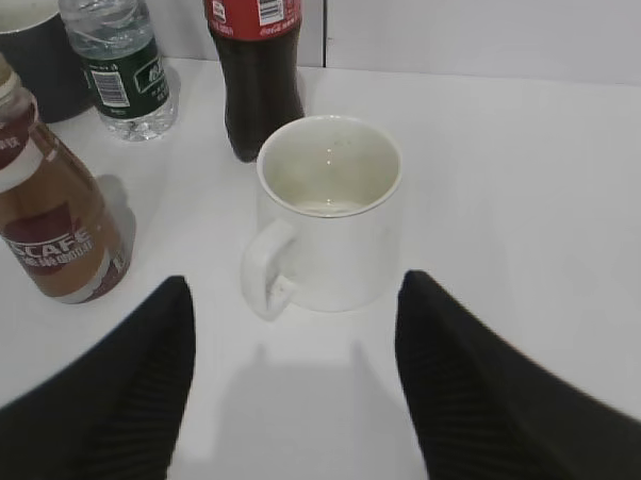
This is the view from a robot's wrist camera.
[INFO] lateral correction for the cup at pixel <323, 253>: Right
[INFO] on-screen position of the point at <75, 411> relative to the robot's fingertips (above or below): Below
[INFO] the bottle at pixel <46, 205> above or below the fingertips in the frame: Above
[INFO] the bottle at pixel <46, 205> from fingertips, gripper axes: 122mm to the left, then 35mm down, then 141mm forward
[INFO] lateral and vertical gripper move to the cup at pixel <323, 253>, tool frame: 15mm to the right, then 61mm down
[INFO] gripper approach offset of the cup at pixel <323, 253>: 134mm
